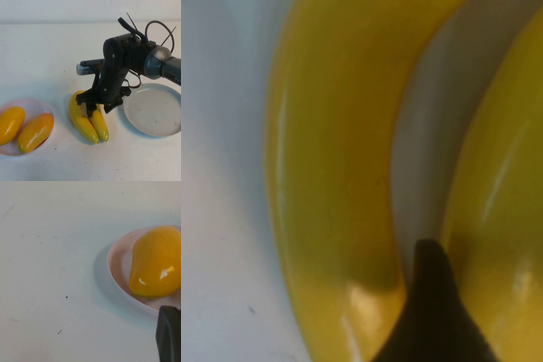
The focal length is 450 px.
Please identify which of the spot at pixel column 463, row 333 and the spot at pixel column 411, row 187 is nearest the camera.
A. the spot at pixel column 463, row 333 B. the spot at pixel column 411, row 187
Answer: A
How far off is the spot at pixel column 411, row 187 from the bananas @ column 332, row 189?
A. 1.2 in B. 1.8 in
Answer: A
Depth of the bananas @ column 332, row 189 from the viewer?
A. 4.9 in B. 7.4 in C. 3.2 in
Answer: A
